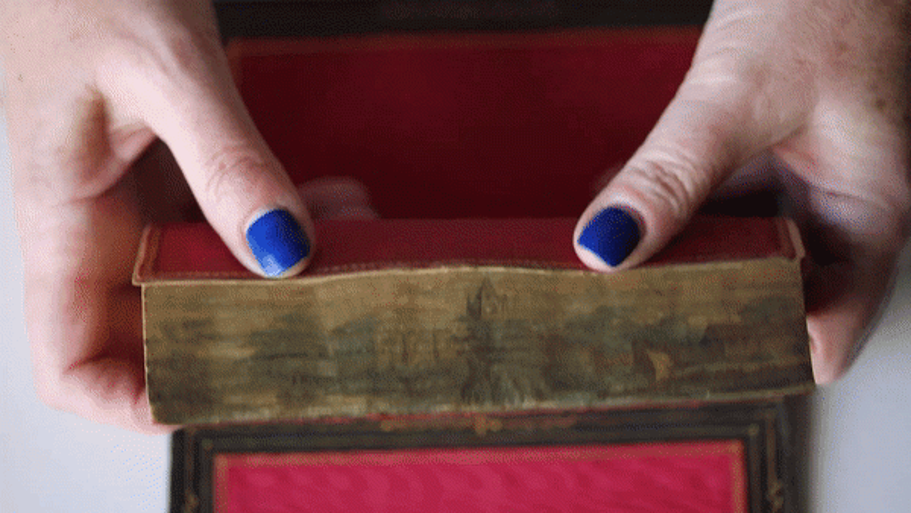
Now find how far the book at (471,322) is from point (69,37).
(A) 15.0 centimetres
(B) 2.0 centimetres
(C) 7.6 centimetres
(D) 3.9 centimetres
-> A
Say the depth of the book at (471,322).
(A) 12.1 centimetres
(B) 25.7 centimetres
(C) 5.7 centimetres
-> B
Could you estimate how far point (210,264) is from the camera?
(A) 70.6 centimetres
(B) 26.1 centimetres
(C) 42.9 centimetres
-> B
